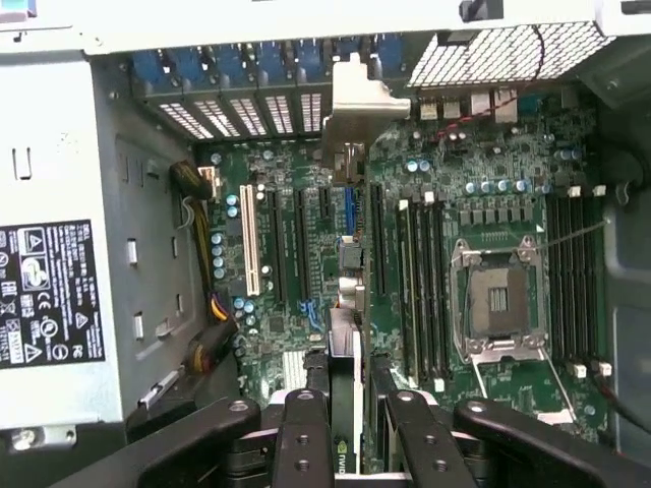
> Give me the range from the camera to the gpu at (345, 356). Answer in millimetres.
Roughly 140 mm
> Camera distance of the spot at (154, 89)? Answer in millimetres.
Roughly 211 mm
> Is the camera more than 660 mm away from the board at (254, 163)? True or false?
False
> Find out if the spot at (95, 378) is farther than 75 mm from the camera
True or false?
True
